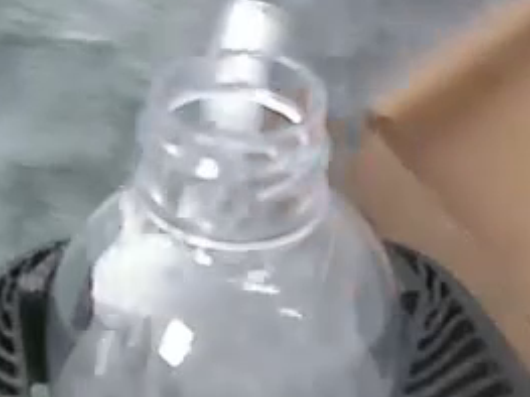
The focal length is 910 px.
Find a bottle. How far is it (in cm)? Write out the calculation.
Location: (222, 327)
Endpoints: (51, 294), (398, 325)
Apparent size = sqrt((398 - 51)^2 + (325 - 294)^2) = 348 px
Real size: about 4.5 cm
Distance = focal length * real size / apparent size = 910 * 4.5 / 348 = 11.8 cm
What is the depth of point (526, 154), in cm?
26.1
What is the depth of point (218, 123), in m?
0.115
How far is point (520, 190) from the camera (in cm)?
25.7
